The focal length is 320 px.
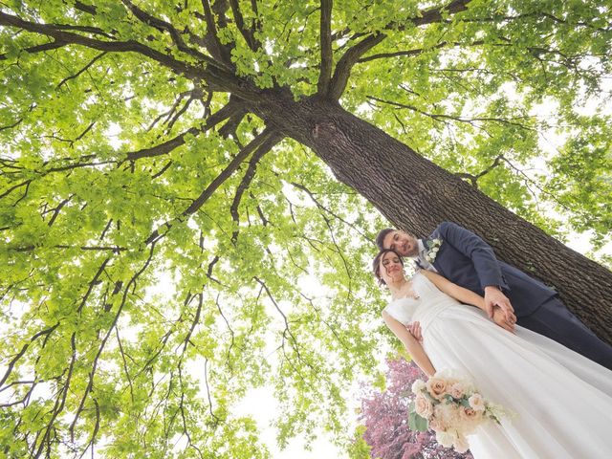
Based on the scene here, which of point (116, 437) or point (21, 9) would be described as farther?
point (116, 437)

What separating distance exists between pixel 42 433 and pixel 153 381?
51.1 inches

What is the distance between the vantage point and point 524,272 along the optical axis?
6.74 feet

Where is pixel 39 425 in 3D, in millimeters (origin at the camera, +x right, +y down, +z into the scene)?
(-2956, 2170, 3512)

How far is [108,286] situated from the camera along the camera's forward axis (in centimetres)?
431

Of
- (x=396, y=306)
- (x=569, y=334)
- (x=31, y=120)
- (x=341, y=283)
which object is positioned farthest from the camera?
(x=341, y=283)

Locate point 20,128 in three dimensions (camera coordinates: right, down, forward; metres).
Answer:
(-3.70, -1.31, 4.10)

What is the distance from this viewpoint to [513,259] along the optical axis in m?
2.12

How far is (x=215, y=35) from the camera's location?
368 centimetres

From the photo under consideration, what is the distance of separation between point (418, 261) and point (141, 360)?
15.7ft

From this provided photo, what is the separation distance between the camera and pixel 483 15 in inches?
111

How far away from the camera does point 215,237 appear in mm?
5004

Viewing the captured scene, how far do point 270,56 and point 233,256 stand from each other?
2488 mm

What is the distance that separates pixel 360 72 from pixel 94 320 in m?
5.11

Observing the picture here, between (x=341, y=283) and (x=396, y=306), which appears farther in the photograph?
(x=341, y=283)

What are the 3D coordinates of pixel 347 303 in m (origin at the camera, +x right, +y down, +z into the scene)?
(0.82, 1.46, 6.25)

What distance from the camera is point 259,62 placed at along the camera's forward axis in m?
2.84

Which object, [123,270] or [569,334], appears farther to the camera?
[123,270]

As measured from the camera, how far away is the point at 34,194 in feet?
11.9

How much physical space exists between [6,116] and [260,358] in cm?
516

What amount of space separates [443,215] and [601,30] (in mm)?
1894

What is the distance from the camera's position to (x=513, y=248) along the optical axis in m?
2.15

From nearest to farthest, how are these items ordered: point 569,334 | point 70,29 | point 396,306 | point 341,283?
point 569,334 → point 396,306 → point 70,29 → point 341,283
